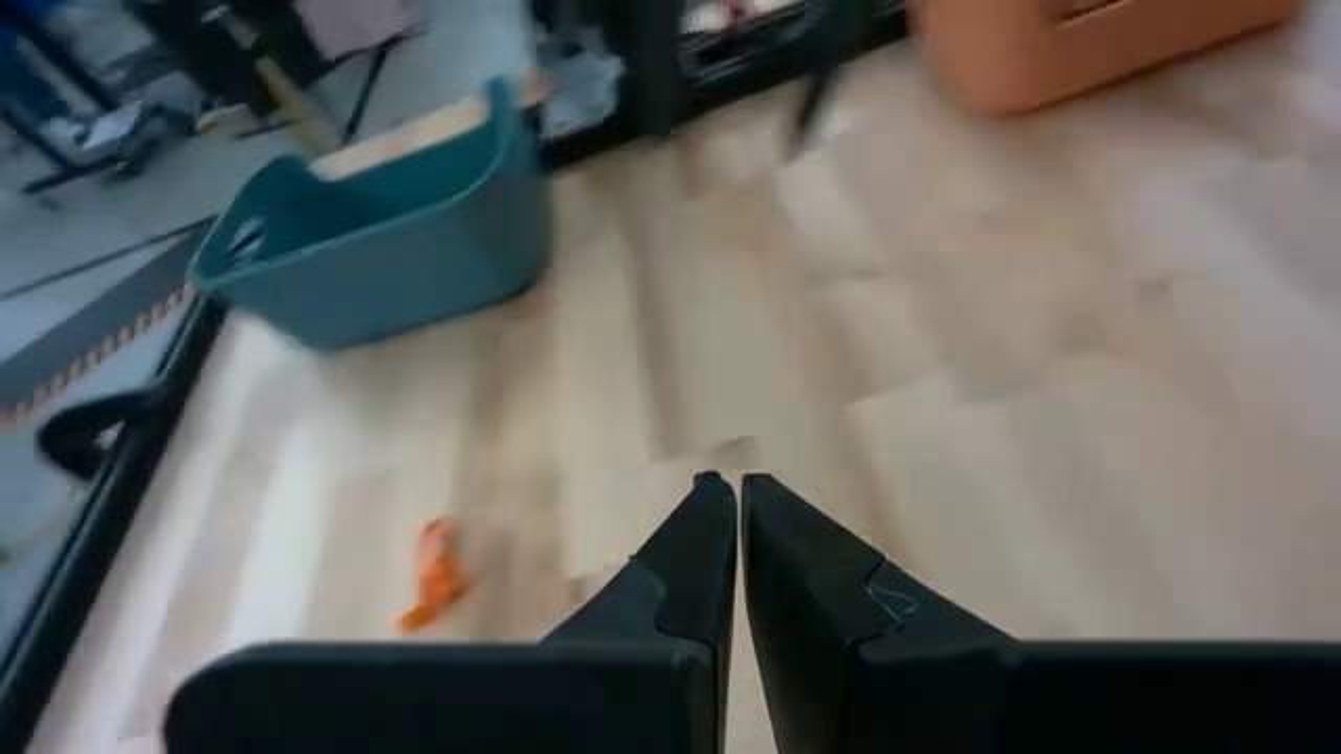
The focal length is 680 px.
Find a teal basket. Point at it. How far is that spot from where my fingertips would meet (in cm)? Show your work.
Where the fingertips would meet: at (739, 502), depth ≈ 11.0 cm
Teal basket: at (357, 258), depth ≈ 36.5 cm
Forward = object depth - fingertip depth = 36.5 - 11.0 = 25.5 cm
Right of the fingertips ≈ -18.2 cm
Down from the fingertips ≈ -8.6 cm
Distance = √(forward² + right² + down²) = √(25.5² + (-18.2)² + (-8.6)²) = 32.5 cm
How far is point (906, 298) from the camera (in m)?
0.32
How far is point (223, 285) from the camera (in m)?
0.37
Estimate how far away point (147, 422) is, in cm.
42.3
